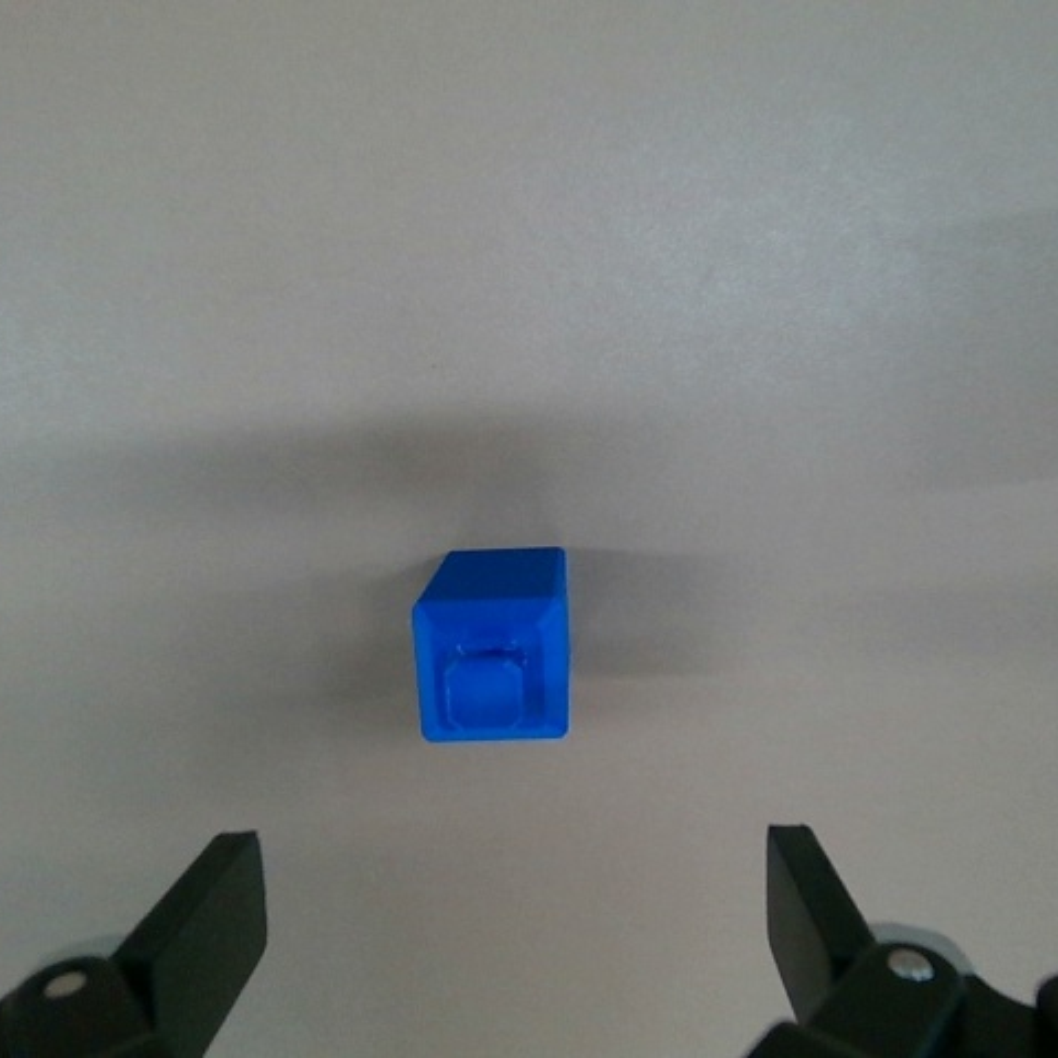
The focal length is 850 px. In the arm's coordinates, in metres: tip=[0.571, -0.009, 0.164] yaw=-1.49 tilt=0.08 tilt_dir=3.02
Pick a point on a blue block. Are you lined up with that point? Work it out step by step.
Blue block: at (490, 616)
Where the gripper would land: (549, 641)
Offset right in the picture ≈ -0.017 m
Offset up in the picture ≈ 0.007 m
Picture right, in the arm's axes = (cos(yaw), sin(yaw)) = (cos(-1.49), sin(-1.49)) = (0.081, -0.997)
Picture up, in the arm's axes = (-sin(yaw), cos(yaw)) = (0.997, 0.081)
Move = offset right × picture right + offset up × picture up = -0.017 × (0.081, -0.997) + 0.007 × (0.997, 0.081) = (0.006, 0.018) m
Target = tip + move = (0.571, -0.009) + (0.006, 0.018) = (0.577, 0.009) m
Distance to move = √(0.006² + 0.018²) = 0.019 m
Lined up (within 0.02 m)? 0.019 < 0.02, so yes
